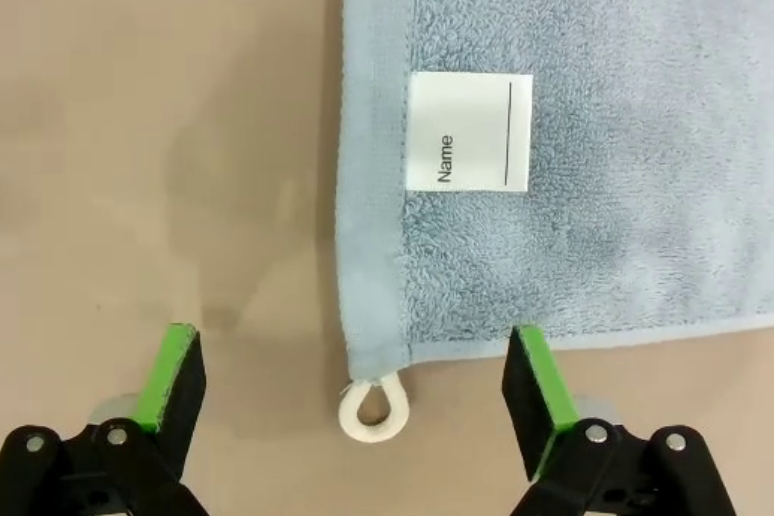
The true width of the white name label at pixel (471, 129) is 34 millimeters.
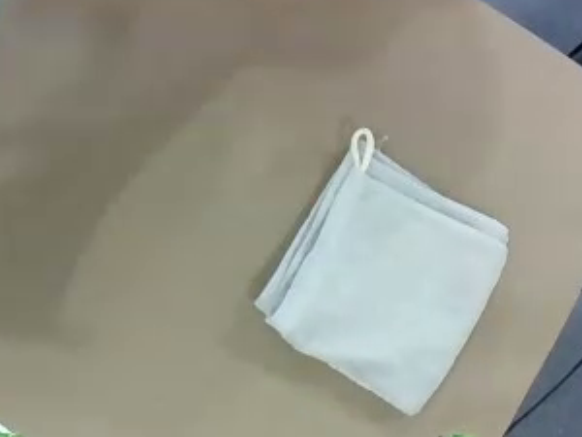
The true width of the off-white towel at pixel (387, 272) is 174 millimeters.
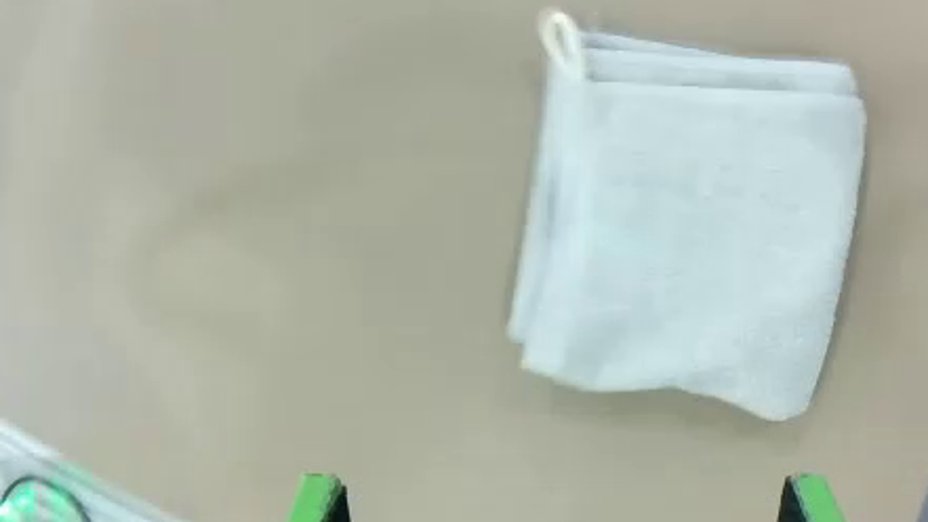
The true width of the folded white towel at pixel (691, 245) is 176 millimeters.
